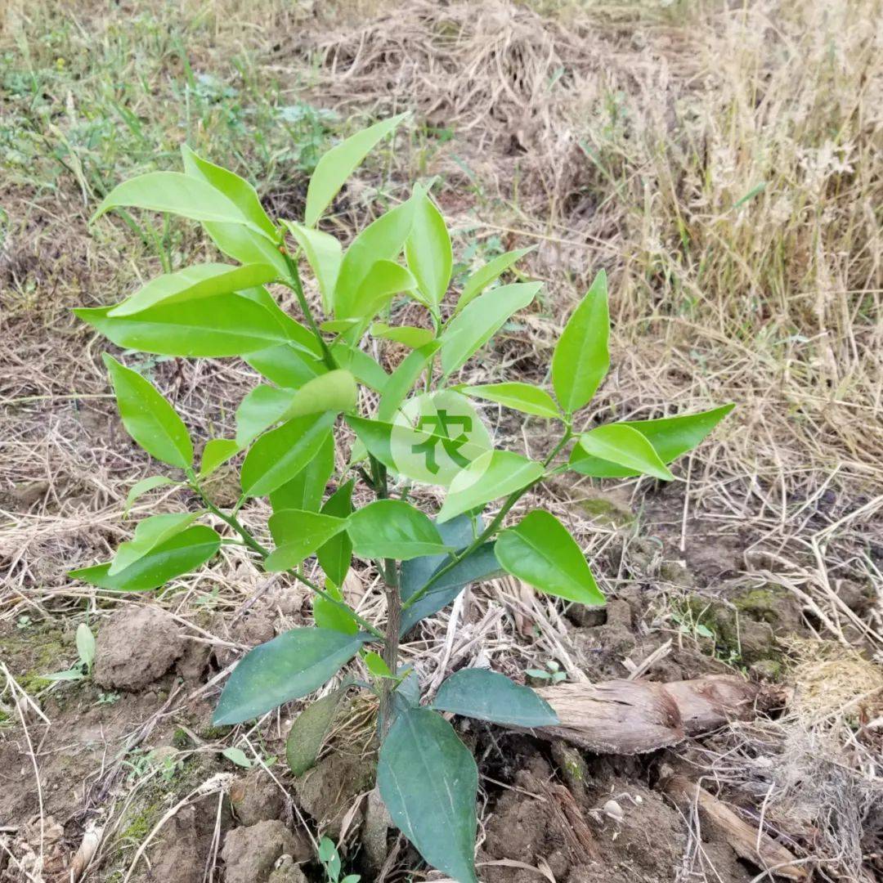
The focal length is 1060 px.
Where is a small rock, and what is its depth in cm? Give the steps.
Pixel: (136, 648)
Opposite edges: (96, 681), (173, 618)
Span in the image = sqrt((173 - 96)**2 + (681 - 618)**2) = 99 px
True span ~ 5.0 cm
Depth = focal length * true span / span in the image = 1060 * 5.0 / 99 = 53.5 cm
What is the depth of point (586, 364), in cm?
34.6
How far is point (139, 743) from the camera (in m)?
0.499
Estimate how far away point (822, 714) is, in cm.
52.7
